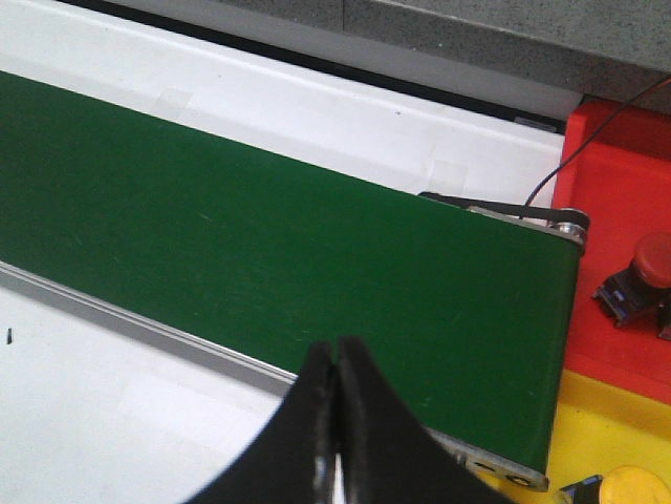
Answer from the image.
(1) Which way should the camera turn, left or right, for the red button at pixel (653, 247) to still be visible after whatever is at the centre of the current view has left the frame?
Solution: right
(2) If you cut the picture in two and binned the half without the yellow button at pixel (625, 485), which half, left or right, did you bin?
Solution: left
